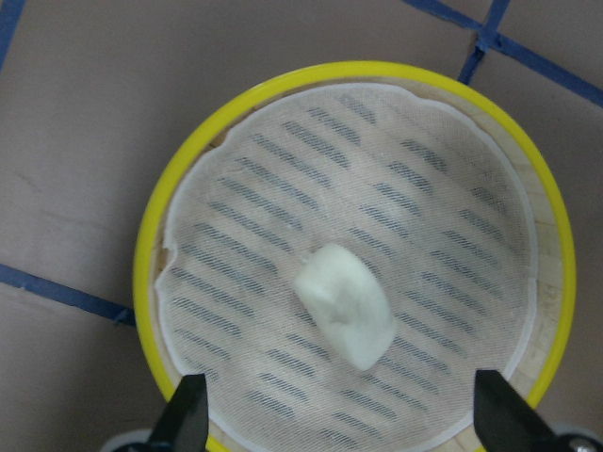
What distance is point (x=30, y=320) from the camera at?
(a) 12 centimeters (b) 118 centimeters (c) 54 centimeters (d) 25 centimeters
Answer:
(d)
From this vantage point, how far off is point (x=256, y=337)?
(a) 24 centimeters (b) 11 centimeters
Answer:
(a)
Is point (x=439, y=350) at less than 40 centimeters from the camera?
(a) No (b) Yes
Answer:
(b)
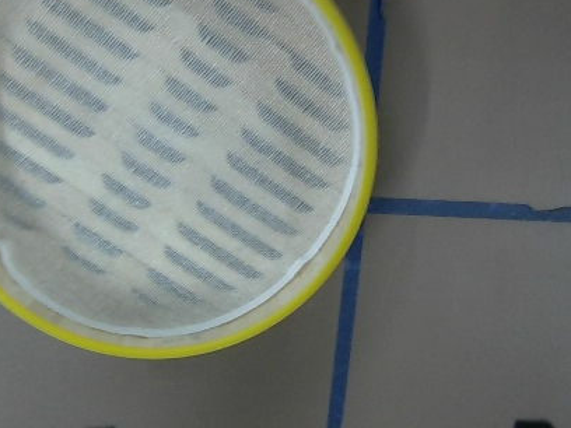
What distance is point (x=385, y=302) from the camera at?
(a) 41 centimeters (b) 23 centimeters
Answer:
(a)
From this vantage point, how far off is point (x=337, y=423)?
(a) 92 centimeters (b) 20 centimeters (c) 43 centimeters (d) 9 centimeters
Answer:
(c)
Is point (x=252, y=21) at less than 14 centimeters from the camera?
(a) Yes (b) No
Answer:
(b)
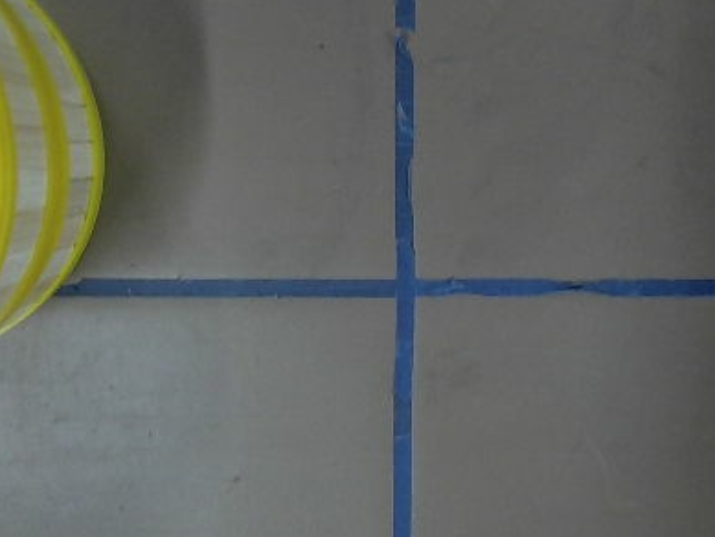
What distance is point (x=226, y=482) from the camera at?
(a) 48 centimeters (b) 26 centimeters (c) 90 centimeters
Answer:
(a)
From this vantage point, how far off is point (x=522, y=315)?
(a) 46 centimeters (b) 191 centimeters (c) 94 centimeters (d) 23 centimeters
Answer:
(a)
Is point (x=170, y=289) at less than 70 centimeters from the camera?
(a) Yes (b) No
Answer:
(a)
